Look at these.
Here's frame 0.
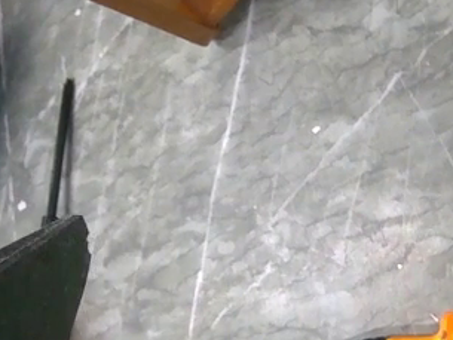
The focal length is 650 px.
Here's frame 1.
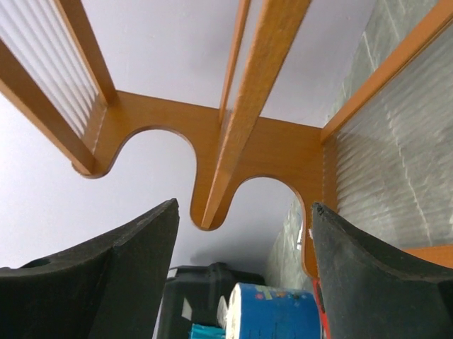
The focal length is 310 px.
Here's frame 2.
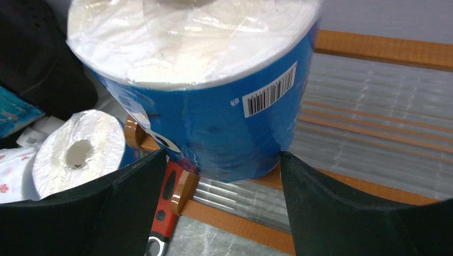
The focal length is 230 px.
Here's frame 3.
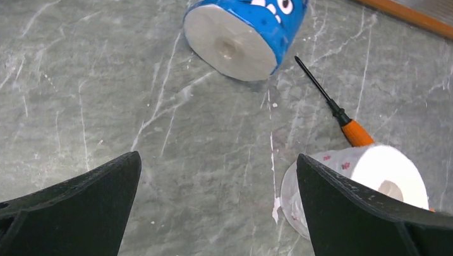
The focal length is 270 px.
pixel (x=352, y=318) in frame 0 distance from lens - 11.0 inches
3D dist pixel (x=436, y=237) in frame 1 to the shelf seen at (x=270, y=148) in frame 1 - 8.3 inches
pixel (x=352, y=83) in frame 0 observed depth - 11.4 inches
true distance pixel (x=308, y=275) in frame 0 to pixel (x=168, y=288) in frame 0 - 3.2 inches
